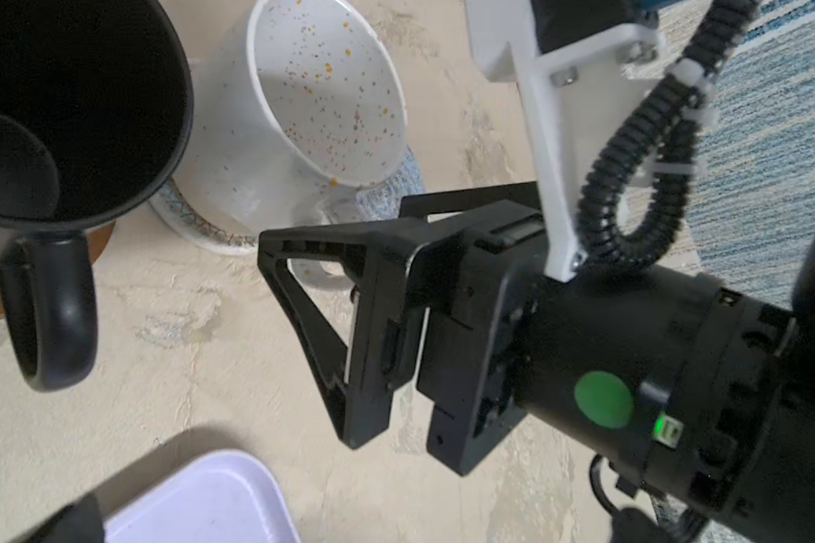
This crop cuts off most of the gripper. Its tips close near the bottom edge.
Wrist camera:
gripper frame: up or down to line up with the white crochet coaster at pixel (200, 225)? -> down
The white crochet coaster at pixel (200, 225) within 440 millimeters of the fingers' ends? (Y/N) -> Y
